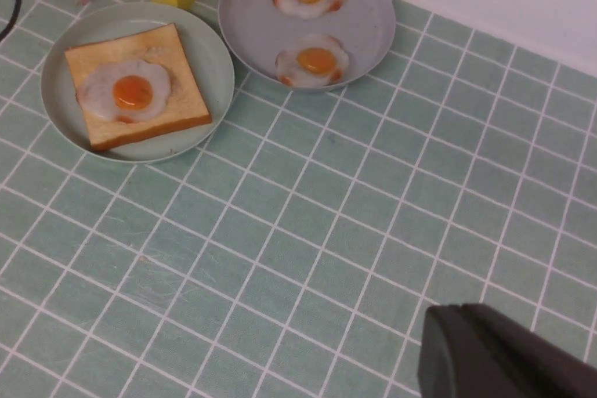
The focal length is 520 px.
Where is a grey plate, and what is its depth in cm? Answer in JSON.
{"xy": [118, 21], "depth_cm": 57.2}
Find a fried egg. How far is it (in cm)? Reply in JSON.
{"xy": [123, 93], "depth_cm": 50.7}
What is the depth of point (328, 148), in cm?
52.7
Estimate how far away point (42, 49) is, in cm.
56.2
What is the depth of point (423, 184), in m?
0.52
